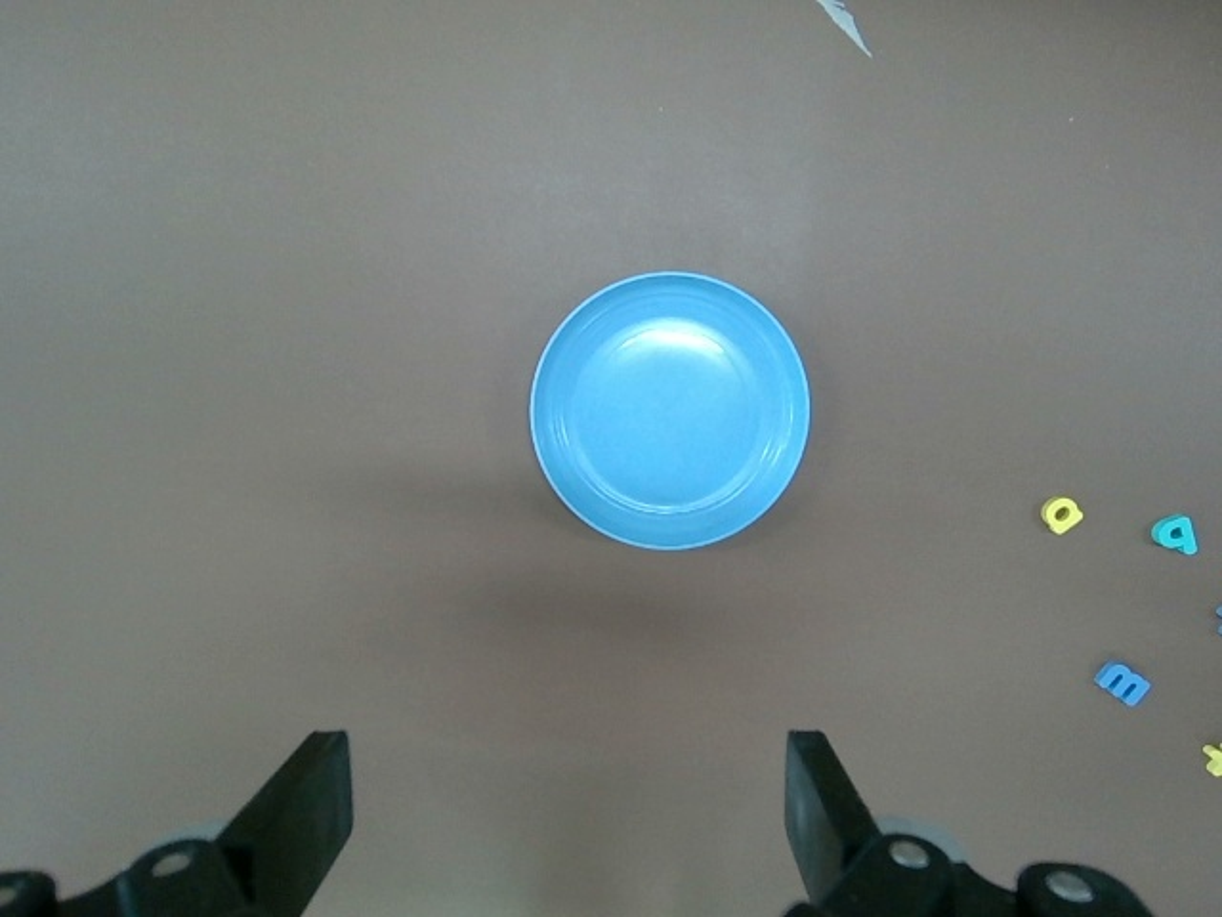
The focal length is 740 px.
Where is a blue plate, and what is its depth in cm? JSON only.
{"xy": [669, 413], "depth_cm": 53.9}
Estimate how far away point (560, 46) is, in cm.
50.4
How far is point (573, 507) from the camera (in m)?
0.533
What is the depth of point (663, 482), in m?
0.545
